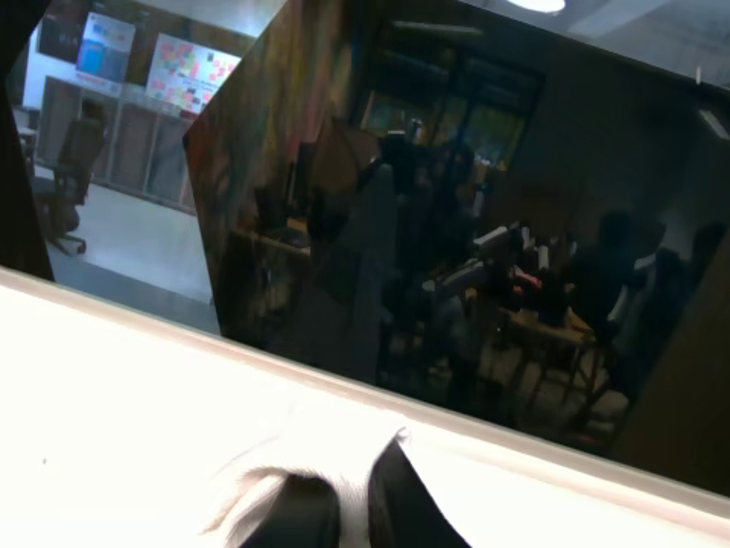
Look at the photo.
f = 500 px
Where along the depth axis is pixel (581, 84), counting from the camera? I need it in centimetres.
49.4cm

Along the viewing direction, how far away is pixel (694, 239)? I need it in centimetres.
53.4cm

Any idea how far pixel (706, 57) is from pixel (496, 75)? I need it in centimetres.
20.3cm

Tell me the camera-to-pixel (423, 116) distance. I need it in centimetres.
50.8cm

